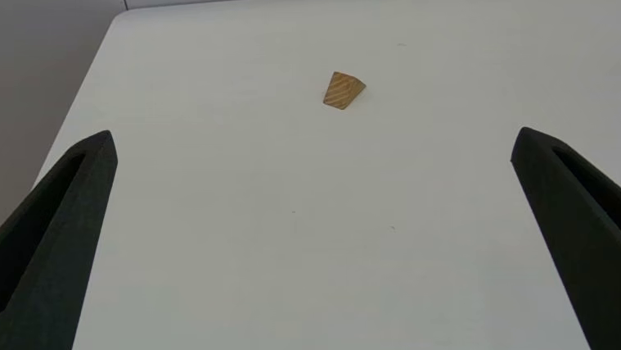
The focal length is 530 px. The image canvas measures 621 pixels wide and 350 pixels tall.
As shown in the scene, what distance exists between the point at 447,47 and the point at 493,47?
0.051 m

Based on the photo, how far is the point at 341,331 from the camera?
0.353m

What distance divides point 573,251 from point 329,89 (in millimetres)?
447

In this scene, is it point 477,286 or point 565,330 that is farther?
point 477,286

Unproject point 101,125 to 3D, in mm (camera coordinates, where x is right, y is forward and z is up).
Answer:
(-211, 522, 50)

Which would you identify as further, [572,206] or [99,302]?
[99,302]

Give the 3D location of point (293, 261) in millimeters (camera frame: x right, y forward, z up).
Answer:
(-14, 395, -65)

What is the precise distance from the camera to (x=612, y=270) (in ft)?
0.292

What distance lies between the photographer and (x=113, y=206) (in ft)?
1.447

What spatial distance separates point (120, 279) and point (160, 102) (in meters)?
0.223

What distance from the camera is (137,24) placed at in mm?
671

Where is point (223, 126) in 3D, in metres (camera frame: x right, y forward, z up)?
(-0.086, 0.515, 0.047)

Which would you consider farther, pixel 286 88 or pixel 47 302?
pixel 286 88

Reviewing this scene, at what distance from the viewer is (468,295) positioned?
0.371m

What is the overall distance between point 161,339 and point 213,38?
0.396 m

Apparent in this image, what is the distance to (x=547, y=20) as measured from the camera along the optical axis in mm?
637

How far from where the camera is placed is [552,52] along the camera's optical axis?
586mm

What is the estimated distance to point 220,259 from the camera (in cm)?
39.8

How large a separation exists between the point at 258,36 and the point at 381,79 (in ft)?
0.562

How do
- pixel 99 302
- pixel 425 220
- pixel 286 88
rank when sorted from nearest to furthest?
1. pixel 99 302
2. pixel 425 220
3. pixel 286 88

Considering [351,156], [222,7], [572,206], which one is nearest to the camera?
[572,206]

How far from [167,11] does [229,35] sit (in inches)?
4.62

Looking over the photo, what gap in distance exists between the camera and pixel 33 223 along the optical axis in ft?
0.281
